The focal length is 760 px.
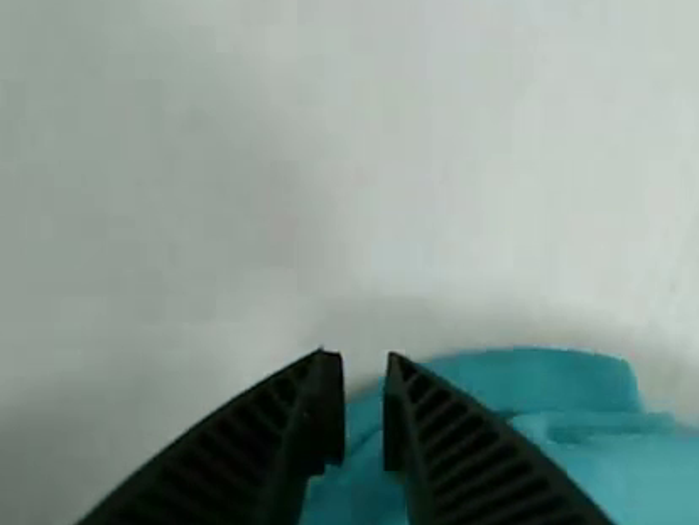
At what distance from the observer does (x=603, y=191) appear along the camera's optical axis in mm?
161

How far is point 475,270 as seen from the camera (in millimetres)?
162

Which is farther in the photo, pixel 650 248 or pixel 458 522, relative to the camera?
pixel 650 248

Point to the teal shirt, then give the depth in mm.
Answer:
[649,473], 143 mm

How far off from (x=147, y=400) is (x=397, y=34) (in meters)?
0.095

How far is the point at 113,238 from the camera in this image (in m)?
0.165

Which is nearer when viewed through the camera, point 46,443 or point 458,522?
point 458,522

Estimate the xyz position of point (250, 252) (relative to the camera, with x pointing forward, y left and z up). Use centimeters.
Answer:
(16.4, 2.1, 0.2)

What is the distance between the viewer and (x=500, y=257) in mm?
162

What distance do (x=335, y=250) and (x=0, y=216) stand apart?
0.234 ft

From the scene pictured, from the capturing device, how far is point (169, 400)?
16.3 centimetres

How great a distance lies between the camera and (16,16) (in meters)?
0.167

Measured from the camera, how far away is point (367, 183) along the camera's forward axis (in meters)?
0.163

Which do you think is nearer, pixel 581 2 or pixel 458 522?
pixel 458 522

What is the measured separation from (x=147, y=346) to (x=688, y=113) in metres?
0.125

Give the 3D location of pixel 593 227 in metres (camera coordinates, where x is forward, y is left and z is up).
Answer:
(0.161, -0.052, 0.008)

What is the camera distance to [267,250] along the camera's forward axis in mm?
164

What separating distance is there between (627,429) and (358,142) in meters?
0.080
